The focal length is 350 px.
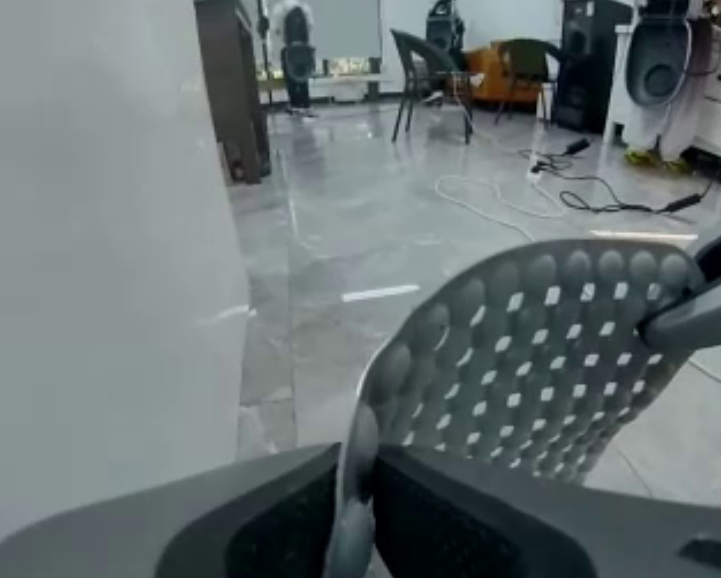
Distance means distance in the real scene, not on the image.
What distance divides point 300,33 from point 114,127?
4.630 meters

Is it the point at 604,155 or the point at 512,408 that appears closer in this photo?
the point at 512,408

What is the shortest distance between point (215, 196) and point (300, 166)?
118.8cm

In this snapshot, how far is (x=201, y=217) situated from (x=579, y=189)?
53.12 inches

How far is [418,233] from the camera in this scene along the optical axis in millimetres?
929

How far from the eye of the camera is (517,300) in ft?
0.507

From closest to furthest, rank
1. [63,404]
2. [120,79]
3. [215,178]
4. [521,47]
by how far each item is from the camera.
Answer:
[63,404] < [120,79] < [215,178] < [521,47]

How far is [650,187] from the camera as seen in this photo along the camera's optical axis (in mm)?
1228

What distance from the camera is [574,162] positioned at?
153.7 centimetres

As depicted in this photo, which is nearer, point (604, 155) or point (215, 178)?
point (215, 178)

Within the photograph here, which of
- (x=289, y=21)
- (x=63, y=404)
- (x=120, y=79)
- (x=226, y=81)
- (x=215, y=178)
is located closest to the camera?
(x=63, y=404)

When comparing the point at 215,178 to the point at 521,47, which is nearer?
the point at 215,178

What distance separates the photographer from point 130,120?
0.820ft

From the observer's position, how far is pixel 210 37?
107.1cm

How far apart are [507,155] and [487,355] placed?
1827 millimetres

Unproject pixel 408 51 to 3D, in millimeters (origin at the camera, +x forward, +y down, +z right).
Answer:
(1806, -1412, 288)

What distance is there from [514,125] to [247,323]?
9.244ft

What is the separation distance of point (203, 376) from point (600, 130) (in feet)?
10.613

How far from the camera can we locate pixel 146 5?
10.41 inches

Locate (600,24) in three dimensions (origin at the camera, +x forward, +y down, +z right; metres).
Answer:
(1.888, -1.966, 1.795)

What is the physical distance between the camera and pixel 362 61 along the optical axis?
4.913 m

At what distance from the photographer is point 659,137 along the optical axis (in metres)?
1.445

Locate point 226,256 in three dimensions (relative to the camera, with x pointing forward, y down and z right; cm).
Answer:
(57.7, -5.5, -23.1)
